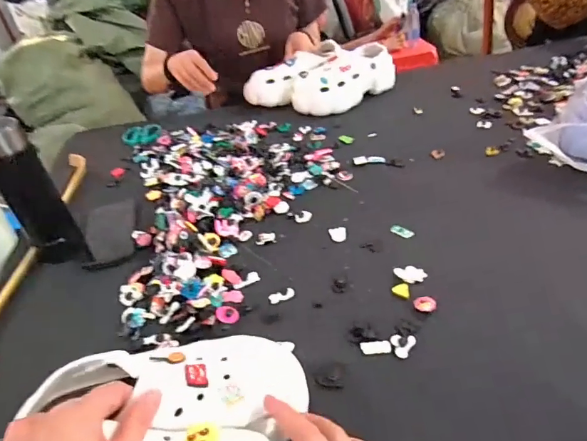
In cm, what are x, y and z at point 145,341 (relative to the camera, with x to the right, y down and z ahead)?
(-17.3, 14.2, 50.6)

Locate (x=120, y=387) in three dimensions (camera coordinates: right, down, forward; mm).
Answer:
(-134, 129, 336)

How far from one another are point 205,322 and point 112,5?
2385 mm

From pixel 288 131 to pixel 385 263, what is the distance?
17.37 inches

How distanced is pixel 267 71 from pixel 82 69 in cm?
159.4

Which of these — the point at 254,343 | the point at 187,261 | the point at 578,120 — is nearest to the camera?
the point at 254,343

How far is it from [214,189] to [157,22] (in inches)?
24.45

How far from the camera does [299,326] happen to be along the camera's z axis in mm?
505

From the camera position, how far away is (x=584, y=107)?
643mm

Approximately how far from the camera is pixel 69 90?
2.160 meters

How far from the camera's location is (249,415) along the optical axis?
1.169ft

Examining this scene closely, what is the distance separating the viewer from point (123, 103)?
2342mm

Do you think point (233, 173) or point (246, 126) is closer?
point (233, 173)

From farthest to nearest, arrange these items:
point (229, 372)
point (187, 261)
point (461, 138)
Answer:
point (461, 138), point (187, 261), point (229, 372)

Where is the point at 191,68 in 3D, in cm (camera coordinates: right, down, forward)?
(-21.0, -31.4, 89.0)

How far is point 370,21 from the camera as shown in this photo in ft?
7.478

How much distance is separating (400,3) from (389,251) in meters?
2.039

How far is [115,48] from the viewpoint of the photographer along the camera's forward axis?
88.47 inches

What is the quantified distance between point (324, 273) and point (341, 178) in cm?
23.3

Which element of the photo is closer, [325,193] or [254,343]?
[254,343]

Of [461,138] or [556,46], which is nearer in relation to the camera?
[461,138]

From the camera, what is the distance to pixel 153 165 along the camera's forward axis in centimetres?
85.0

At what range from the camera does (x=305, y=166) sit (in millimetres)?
767
